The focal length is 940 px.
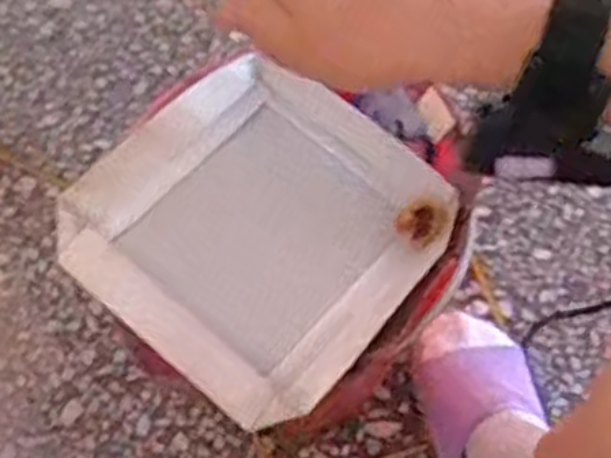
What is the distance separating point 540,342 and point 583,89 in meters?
0.540

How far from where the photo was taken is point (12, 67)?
1.032 meters

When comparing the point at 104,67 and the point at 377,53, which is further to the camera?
the point at 104,67

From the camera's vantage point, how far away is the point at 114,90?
102.0cm

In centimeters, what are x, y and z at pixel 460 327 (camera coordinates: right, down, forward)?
(14.3, 9.1, 87.6)

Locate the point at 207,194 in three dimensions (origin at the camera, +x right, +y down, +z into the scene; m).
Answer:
(-0.069, -0.024, 0.658)

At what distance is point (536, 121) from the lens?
0.422 m

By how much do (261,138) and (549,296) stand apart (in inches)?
15.18

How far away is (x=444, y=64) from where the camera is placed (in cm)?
40.6

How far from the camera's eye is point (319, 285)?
634 millimetres

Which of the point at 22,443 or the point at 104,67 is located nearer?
the point at 22,443

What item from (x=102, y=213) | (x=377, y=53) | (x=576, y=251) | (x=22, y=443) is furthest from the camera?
(x=576, y=251)

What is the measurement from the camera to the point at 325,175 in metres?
0.678

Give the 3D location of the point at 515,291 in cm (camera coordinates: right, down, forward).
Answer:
(20.3, 6.0, 92.7)

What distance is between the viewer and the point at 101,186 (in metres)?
0.629

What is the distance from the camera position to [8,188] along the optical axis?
970mm

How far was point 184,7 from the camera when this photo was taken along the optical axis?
1073 millimetres

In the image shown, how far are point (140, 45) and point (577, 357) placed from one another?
0.566 metres

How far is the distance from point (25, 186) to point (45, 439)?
0.897ft

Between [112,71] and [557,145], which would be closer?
[557,145]

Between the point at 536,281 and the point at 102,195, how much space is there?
480 millimetres

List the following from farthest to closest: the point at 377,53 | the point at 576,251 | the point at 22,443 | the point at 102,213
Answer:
the point at 576,251, the point at 22,443, the point at 102,213, the point at 377,53

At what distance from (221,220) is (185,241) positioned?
0.104 ft
